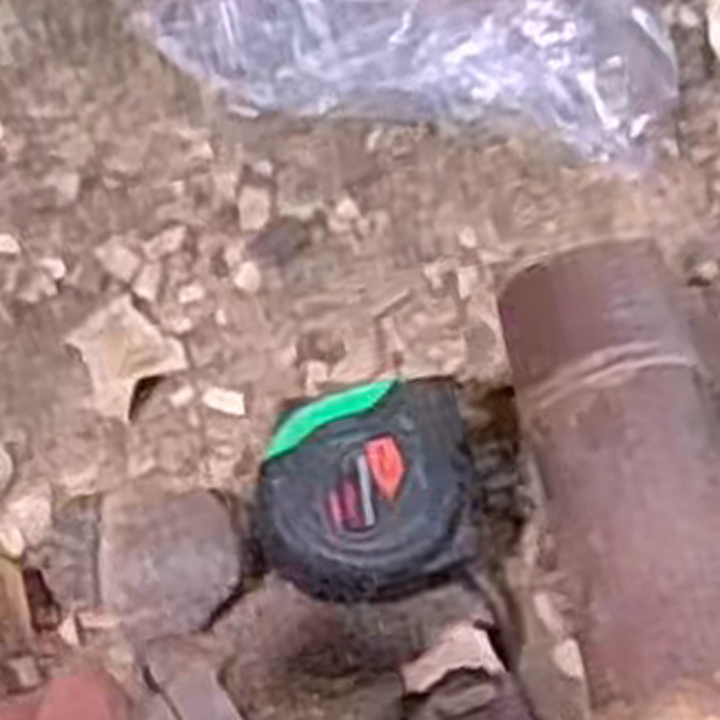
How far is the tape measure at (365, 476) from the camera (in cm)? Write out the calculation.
Edge pixels: (252, 494), (477, 494)
True span ≈ 8.4 cm
Apparent span = 477 - 252 = 225 px
Focal length ≈ 1660 px
Distance = focal length · true span / apparent span = 1660 · 8.4 / 225 = 62.0 cm
